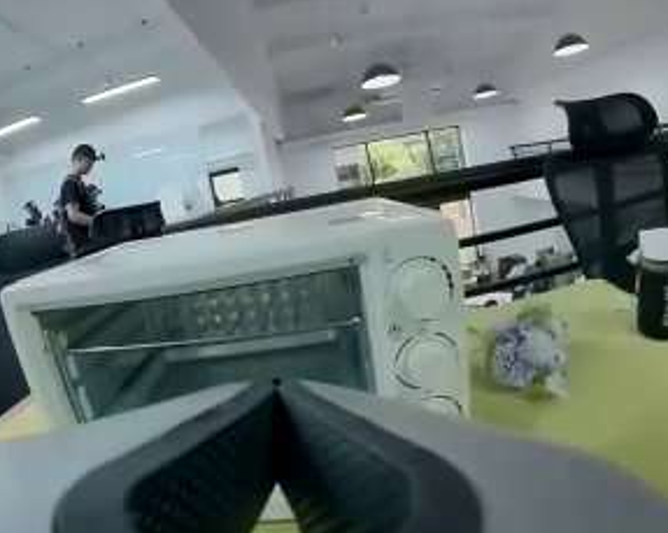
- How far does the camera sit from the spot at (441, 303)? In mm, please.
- 291 mm
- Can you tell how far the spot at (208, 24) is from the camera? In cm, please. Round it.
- 187 cm
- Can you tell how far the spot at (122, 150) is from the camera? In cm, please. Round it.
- 504 cm
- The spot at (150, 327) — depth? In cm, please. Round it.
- 54 cm
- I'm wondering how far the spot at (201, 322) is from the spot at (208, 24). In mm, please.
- 2215 mm
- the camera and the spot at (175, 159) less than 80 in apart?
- no
